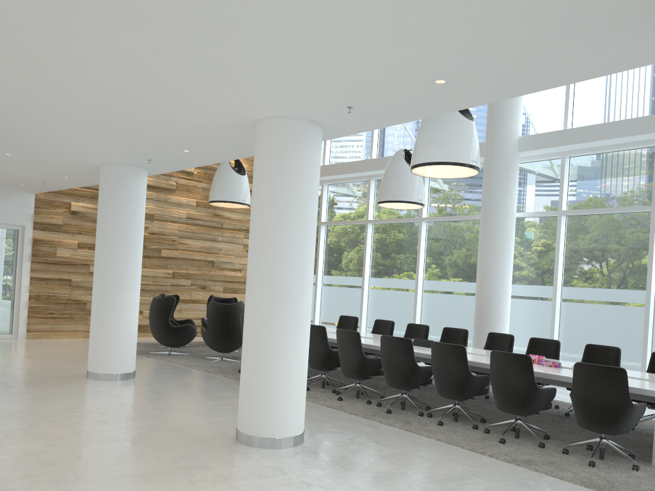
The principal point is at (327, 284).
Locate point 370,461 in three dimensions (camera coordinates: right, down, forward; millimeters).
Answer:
(383, 1589, 5104)

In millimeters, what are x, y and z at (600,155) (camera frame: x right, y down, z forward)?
(4876, -2309, 10138)

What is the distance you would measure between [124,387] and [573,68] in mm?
6540

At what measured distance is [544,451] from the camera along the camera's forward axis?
227 inches

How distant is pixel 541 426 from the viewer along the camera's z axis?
688 centimetres

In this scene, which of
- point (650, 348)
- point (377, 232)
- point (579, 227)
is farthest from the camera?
point (377, 232)

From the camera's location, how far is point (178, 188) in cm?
1420

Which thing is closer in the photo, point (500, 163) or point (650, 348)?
point (650, 348)

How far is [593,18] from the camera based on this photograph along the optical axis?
10.1ft

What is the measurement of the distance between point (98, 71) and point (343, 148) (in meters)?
10.7

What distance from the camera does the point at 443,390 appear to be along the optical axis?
263 inches

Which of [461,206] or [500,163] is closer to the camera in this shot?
[500,163]

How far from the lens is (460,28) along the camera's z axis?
10.8 ft

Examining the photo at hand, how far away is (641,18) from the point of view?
10.0ft

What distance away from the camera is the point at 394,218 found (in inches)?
531

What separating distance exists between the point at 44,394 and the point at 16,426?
153cm

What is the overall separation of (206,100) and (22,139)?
335 cm

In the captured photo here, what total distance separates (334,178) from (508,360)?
9450 mm

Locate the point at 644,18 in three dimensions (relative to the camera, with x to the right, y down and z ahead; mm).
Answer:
(1707, -1433, 3055)

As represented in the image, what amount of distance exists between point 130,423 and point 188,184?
9.50 m

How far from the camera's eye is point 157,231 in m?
13.9

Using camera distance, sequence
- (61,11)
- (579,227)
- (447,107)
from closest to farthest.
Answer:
1. (61,11)
2. (447,107)
3. (579,227)

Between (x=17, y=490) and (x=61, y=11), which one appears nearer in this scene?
(x=61, y=11)
